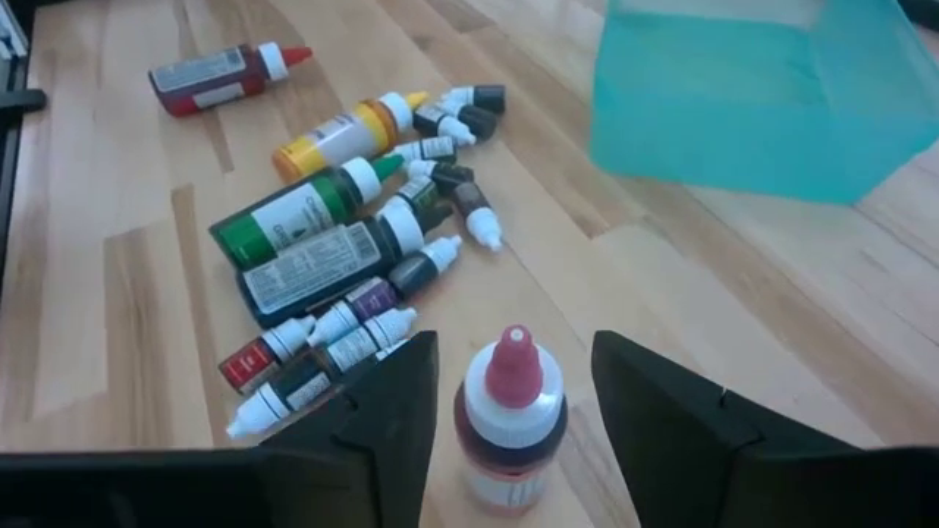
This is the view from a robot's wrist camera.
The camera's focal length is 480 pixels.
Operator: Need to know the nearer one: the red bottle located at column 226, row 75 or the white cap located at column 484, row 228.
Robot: white cap
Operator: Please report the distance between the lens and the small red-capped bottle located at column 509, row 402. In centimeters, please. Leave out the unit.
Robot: 12.9
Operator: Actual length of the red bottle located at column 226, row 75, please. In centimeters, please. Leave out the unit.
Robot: 12.1
